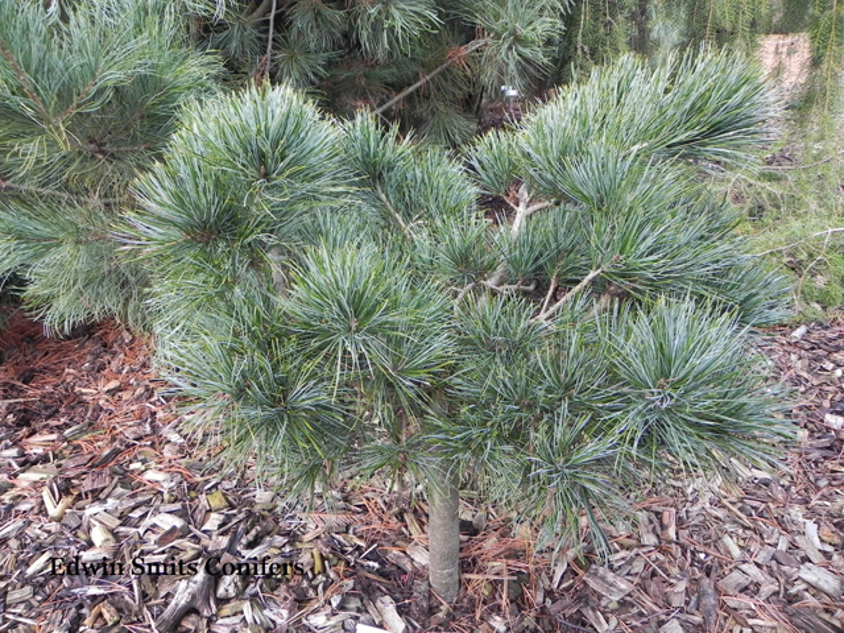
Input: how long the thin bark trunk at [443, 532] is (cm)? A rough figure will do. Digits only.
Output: 17
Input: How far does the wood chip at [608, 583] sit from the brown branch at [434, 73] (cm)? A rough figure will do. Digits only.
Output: 95
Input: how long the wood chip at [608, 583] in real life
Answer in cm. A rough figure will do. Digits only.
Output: 6
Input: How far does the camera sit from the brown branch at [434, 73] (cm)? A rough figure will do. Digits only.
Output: 149
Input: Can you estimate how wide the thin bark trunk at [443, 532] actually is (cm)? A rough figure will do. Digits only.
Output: 4
